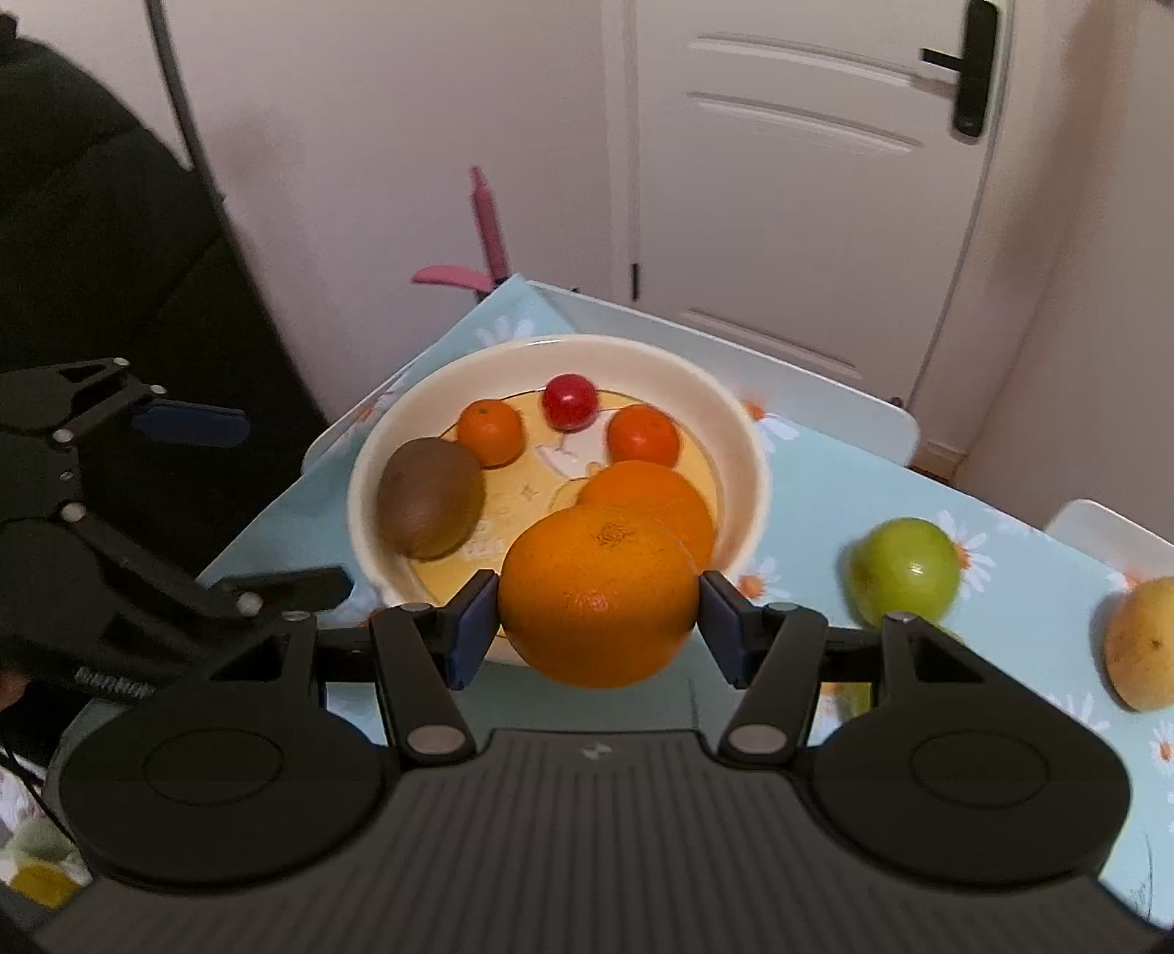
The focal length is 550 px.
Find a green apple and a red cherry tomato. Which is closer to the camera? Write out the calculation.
Green apple: pixel (905, 571), depth: about 19.5 cm
Red cherry tomato: pixel (569, 401), depth: about 29.4 cm
Depths: 19.5 < 29.4
Closer to the camera: green apple
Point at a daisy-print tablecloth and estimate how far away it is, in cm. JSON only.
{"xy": [1028, 610], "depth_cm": 21.3}
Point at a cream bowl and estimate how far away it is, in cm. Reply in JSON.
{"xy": [742, 456], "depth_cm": 26.3}
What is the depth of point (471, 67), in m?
0.74
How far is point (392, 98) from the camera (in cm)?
64.9
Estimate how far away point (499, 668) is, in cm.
22.1
